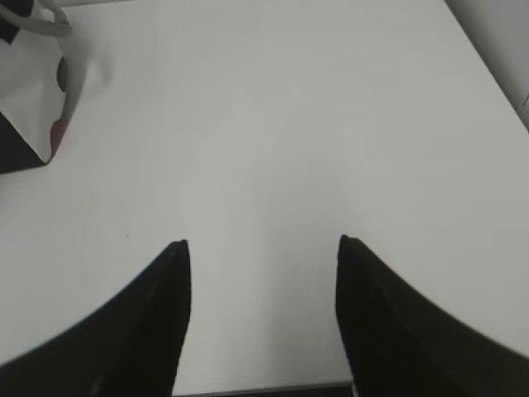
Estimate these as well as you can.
[request] Say the depth of the bag at column 34, row 68. In cm, please. Roughly is fine.
[reply] About 44 centimetres
[request] Report the horizontal and vertical correction that brings the gripper in line with the bag at column 34, row 68. In cm, please. Roughly is fine.
[reply] 24 centimetres to the left / 0 centimetres up
